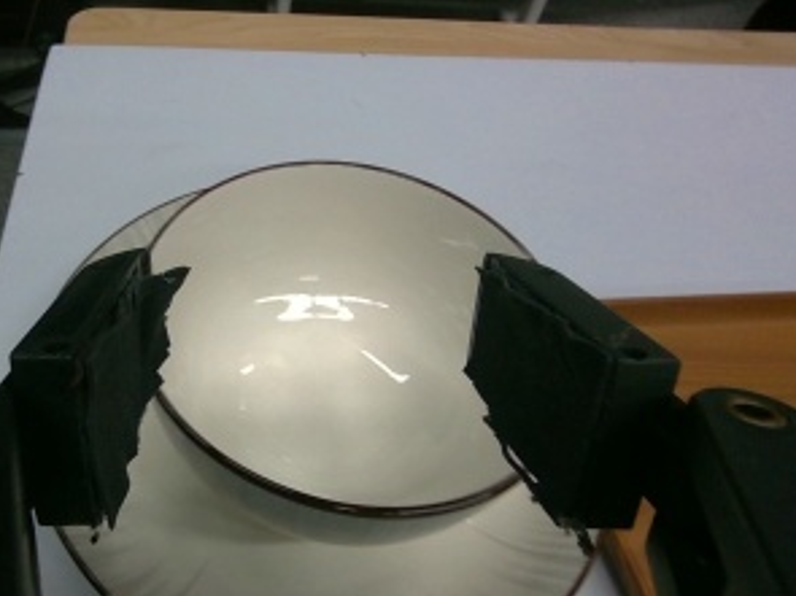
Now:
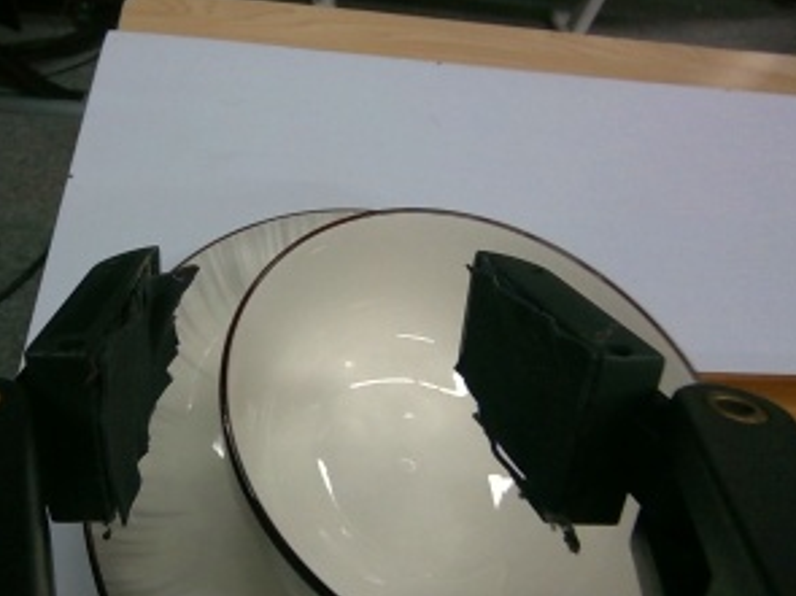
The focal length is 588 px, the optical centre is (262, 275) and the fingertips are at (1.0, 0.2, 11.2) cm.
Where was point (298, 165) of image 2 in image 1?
[233, 152]
